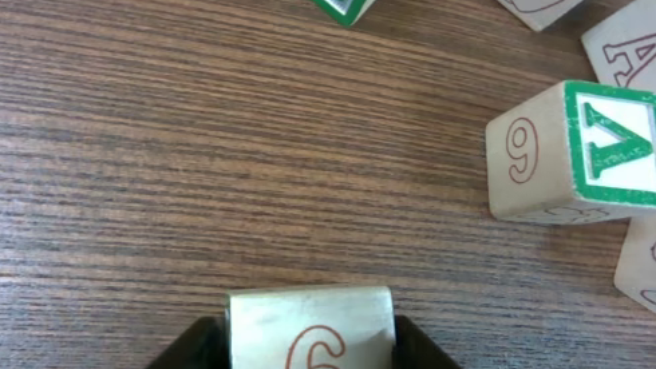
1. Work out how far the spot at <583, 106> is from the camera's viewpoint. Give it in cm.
10.6 cm.
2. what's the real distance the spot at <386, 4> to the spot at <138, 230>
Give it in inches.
3.9 in.
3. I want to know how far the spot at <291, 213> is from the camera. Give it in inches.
4.5 in.
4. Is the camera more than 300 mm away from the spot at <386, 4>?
No.
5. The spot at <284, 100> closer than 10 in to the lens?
Yes.
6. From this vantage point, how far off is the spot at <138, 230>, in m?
0.102 m.
